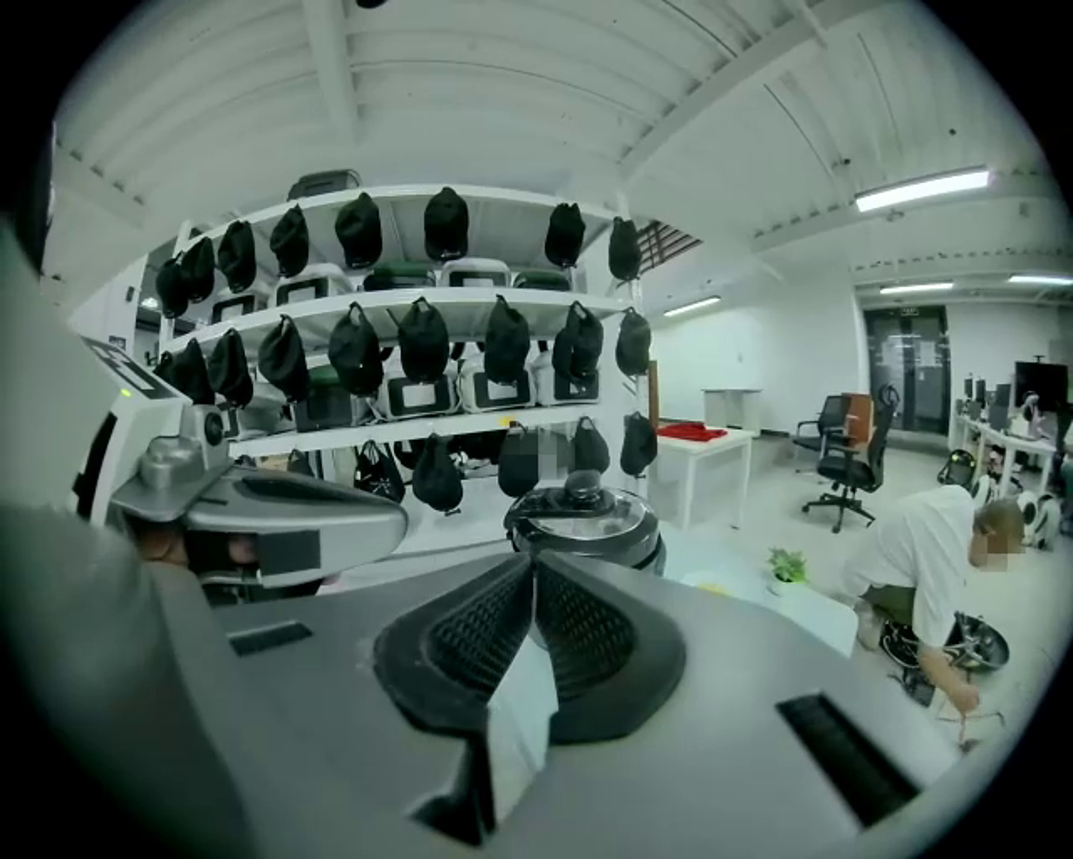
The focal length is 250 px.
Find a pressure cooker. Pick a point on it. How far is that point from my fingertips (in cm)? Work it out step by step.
Where the fingertips would meet: pixel (517, 546), depth ≈ 10.7 cm
Pressure cooker: pixel (579, 517), depth ≈ 36.0 cm
Forward = object depth - fingertip depth = 36.0 - 10.7 = 25.3 cm
Right of the fingertips ≈ 7.6 cm
Down from the fingertips ≈ 8.0 cm
Straight-line distance = √(forward² + right² + down²) = √(25.3² + 7.6² + 8.0²) = 27.6 cm
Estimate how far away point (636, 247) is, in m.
0.82
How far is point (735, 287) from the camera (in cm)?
316.9
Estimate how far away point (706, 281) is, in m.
3.37
